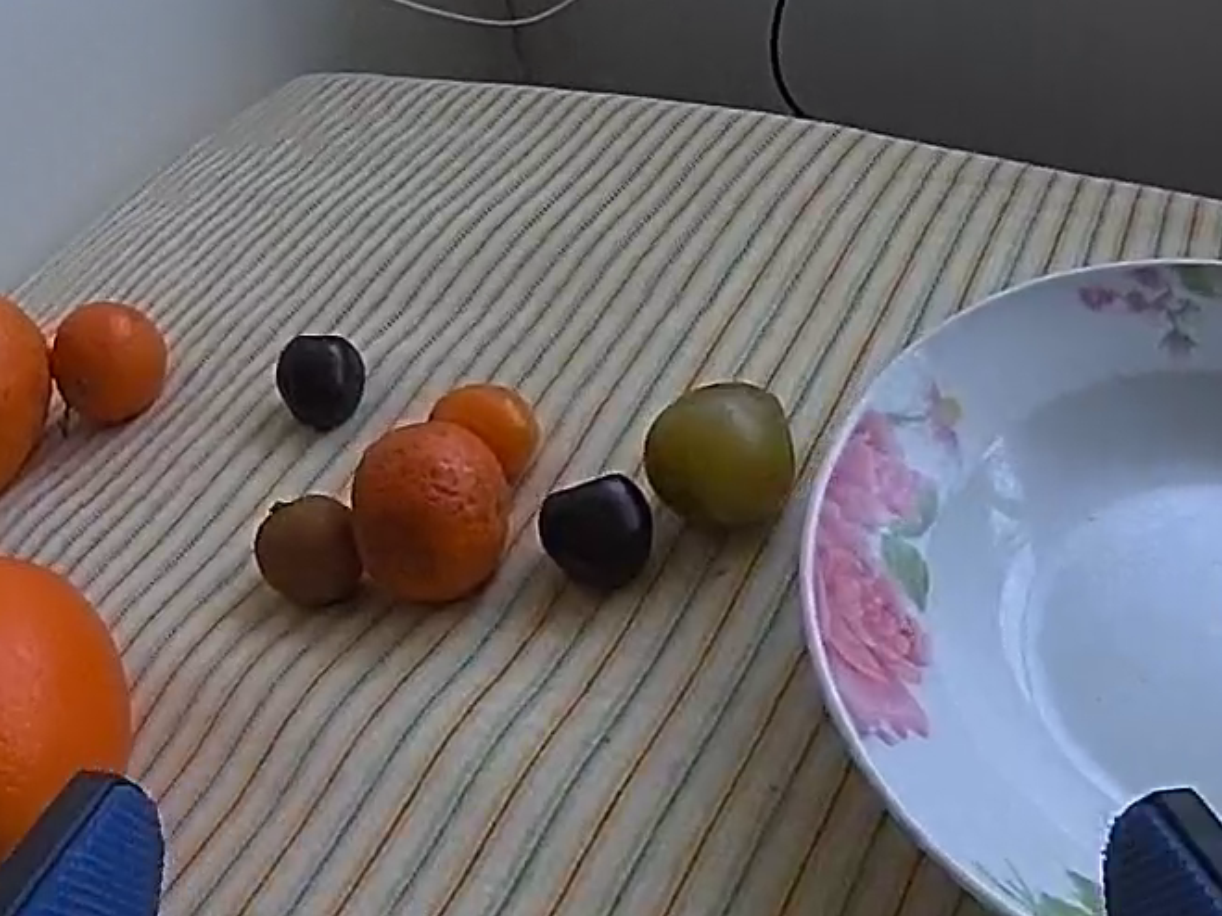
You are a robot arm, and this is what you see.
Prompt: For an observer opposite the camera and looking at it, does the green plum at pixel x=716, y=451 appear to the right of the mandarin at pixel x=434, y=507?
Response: no

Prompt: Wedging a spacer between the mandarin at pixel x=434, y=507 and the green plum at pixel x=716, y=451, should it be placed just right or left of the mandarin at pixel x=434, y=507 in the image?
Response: right

